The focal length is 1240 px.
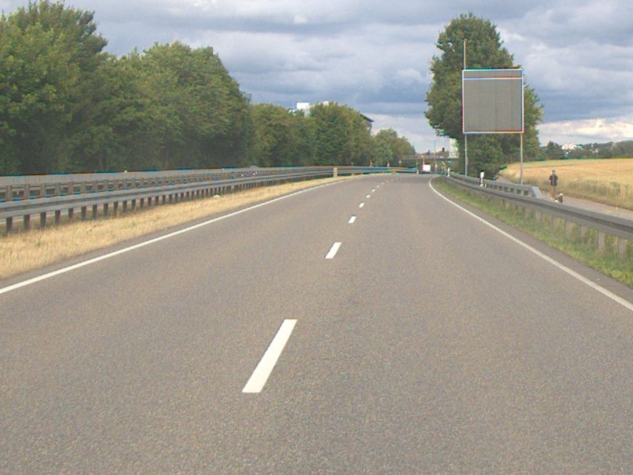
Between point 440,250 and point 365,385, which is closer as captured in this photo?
point 365,385

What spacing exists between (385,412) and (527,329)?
12.9 feet

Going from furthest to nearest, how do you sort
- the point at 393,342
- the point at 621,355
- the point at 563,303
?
1. the point at 563,303
2. the point at 393,342
3. the point at 621,355

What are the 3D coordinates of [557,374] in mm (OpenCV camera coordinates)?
(1749, 947, 9013)

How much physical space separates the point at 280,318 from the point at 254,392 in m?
3.92

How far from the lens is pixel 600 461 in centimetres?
633

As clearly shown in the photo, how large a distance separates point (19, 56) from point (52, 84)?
11.7 feet

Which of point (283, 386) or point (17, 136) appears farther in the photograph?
point (17, 136)

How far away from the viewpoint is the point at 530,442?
22.3 ft

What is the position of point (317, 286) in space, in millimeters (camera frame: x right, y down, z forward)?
(11, 564, 15350)

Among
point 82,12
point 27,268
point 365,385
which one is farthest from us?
point 82,12

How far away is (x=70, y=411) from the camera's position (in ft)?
25.4

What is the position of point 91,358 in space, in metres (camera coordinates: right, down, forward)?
(-1.71, 0.87, 9.73)

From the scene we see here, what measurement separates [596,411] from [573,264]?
10.8 m

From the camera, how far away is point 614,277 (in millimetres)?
16338

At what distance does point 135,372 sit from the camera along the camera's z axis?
9204 millimetres

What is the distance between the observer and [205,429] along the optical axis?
7146mm

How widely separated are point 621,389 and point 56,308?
21.5ft

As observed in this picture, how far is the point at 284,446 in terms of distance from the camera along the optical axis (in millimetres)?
6757

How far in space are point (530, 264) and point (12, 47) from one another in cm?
5104

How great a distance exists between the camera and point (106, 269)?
17.4 m

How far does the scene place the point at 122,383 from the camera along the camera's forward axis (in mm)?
8611

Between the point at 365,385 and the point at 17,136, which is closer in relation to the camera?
the point at 365,385
